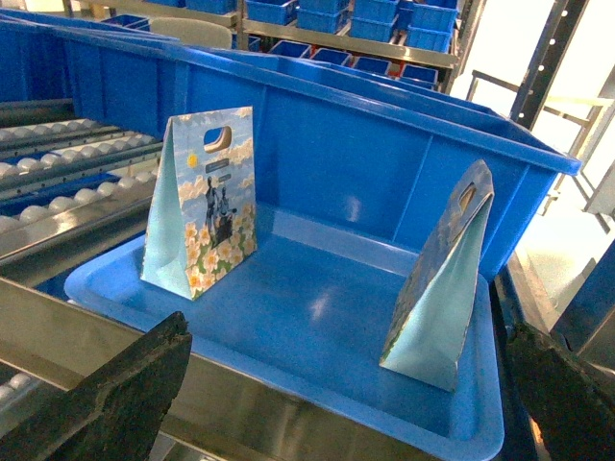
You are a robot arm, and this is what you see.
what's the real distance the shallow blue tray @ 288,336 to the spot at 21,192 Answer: 475 mm
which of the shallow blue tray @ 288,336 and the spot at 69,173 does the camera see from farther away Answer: the spot at 69,173
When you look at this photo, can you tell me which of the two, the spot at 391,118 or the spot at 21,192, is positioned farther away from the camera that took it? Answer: the spot at 21,192
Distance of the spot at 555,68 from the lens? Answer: 728 mm
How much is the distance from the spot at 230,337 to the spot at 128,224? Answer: 217 mm
